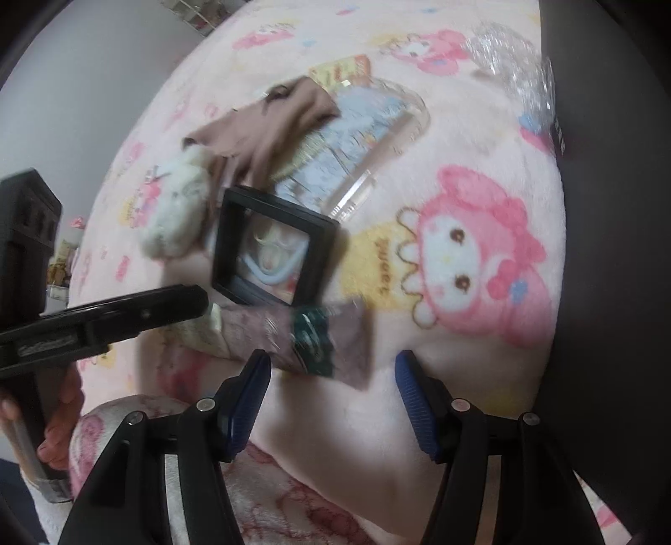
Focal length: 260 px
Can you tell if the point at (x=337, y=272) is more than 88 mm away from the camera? yes
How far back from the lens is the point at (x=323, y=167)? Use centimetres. about 14.0 cm
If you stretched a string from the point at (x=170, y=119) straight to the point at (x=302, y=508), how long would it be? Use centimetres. about 46.1 cm
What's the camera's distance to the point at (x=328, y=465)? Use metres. about 0.108 m
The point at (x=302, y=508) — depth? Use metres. about 0.091 m
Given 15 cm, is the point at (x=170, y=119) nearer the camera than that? no
